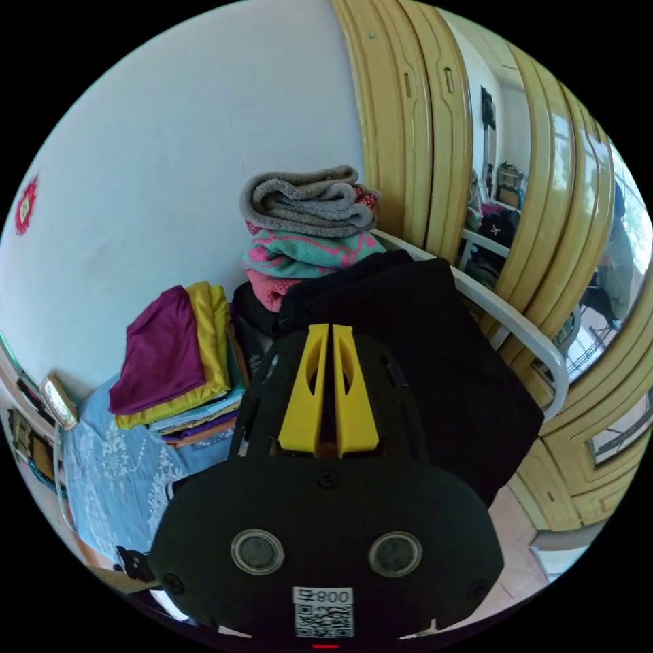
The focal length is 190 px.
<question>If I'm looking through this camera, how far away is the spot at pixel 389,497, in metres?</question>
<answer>Approx. 0.040m.</answer>
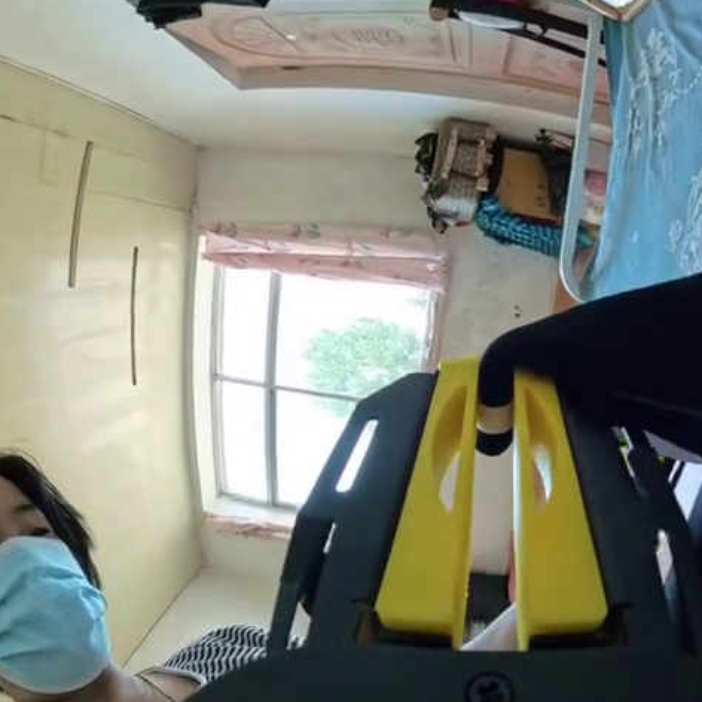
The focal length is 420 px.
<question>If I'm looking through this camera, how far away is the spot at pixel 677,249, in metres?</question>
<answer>Approx. 0.654m.</answer>
